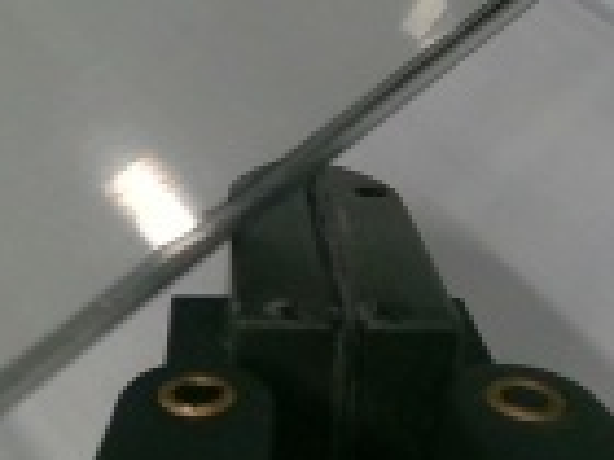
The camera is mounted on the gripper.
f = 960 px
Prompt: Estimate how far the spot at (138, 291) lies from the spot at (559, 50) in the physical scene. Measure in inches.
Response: 2.5

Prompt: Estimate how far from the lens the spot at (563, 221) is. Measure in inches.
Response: 4.7

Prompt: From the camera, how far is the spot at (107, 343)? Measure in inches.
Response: 4.1

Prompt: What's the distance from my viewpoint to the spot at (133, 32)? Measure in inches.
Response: 5.2

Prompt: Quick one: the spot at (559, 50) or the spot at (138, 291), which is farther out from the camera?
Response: spot at (559, 50)

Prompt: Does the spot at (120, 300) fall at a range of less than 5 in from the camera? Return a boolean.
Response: true

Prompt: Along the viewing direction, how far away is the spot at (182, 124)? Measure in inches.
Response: 4.7

